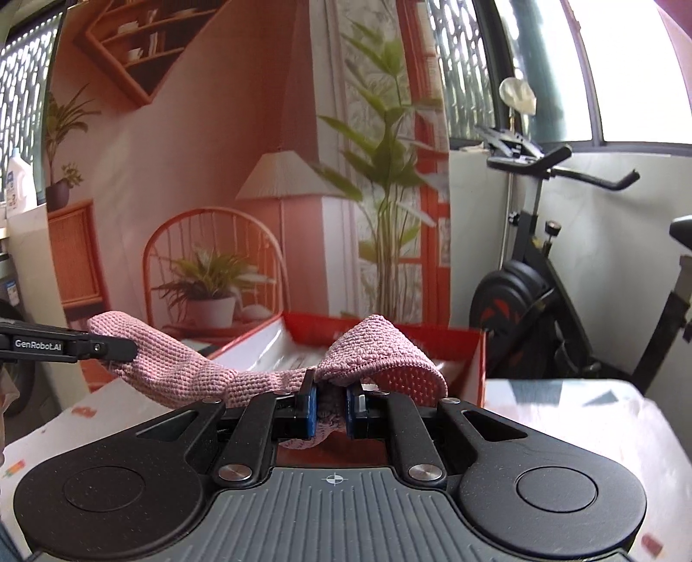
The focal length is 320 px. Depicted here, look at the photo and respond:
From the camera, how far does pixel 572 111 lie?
2.987 feet

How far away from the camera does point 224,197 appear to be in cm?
78.4

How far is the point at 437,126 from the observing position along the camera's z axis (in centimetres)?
81.1

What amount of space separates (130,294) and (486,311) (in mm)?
1225

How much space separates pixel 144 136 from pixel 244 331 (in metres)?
0.63

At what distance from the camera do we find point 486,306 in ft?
3.73

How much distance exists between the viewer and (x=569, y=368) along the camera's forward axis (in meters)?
0.56

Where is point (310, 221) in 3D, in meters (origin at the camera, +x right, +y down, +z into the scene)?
(-0.052, -0.215, 0.841)

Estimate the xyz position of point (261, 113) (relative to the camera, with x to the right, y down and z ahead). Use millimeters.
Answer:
(-183, -499, 733)

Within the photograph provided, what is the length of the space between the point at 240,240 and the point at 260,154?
234 mm

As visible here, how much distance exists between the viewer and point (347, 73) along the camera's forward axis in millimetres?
732

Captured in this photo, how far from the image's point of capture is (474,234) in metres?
1.27

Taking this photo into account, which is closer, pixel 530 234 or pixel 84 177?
pixel 84 177

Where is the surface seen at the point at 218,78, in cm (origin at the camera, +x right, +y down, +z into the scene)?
(-30.1, -60.6, 67.9)

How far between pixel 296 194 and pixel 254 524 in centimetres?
83.9

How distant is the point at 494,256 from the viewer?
1310 millimetres

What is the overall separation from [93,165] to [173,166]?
10.48 inches

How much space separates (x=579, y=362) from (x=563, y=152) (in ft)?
1.54

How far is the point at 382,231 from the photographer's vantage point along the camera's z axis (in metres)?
0.88

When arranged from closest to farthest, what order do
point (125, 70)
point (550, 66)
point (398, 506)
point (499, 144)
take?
point (398, 506) → point (125, 70) → point (499, 144) → point (550, 66)

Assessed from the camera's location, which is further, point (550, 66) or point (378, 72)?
point (550, 66)

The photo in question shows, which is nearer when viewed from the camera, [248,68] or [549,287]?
[248,68]

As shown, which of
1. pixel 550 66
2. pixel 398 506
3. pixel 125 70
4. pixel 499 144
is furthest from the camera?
pixel 550 66
